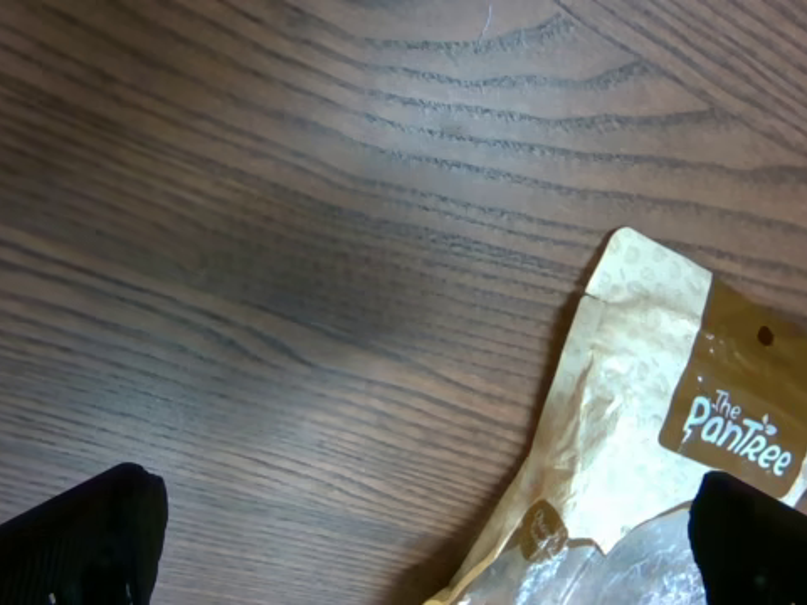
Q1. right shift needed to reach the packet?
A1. Yes.

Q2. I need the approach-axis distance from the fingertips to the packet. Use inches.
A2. 4 inches.

